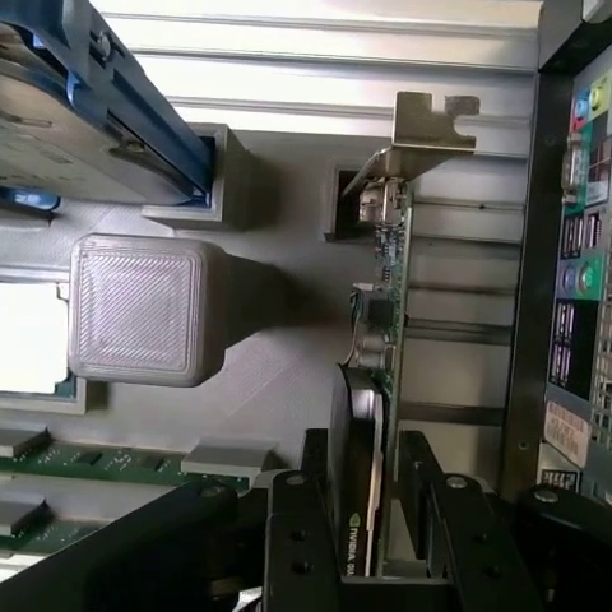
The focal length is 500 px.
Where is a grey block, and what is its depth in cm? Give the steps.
Position in the image: (139, 307)
Endpoints: (69, 308), (227, 314)
Span in pixels = sqrt((227 - 69)^2 + (314 - 308)^2) = 158 px
Physical span ≈ 3.0 cm
Depth = focal length * physical span / span in pixels = 500 * 3.0 / 158 = 9.5 cm
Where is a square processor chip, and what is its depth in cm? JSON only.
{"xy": [24, 334], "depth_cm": 23.0}
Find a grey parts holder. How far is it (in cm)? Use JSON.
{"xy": [287, 384], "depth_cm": 23.8}
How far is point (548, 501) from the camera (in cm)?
10.1
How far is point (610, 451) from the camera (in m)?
0.166
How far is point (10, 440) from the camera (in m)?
0.230
